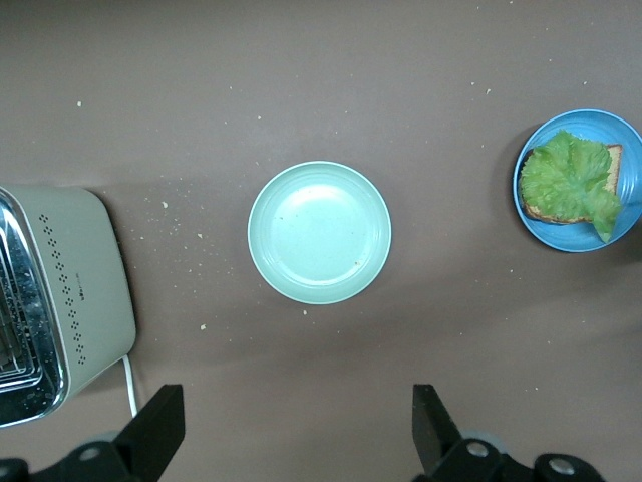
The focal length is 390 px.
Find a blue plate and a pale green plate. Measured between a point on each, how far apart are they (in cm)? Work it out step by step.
Blue plate: pixel (566, 235), depth ≈ 56.2 cm
Pale green plate: pixel (321, 232), depth ≈ 55.6 cm
Difference in the image plane ≈ 35.7 cm
Depth difference = 56.2 - 55.6 = 0.6 cm
Straight-line distance = √(difference in the image plane² + depth difference²) = √(35.7² + 0.6²) = 35.7 cm
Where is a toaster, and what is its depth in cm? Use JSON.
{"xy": [81, 292], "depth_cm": 43.8}
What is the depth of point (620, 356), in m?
0.59
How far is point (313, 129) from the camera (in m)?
0.55
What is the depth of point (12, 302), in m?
0.38
